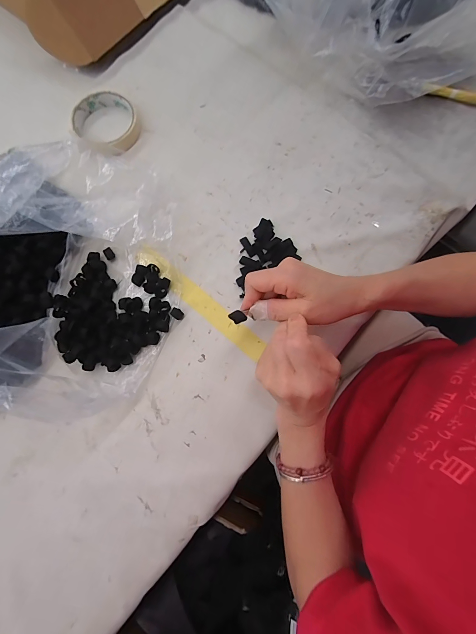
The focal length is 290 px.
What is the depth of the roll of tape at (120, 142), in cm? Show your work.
Endpoints: (71, 121), (139, 122)
True size ≈ 9.2 cm
Size in the image = √((139 − 71)² + (122 − 121)²) = 68 px
Depth = focal length × true size / size in the image = 290 × 9.2 / 68 = 39.2 cm
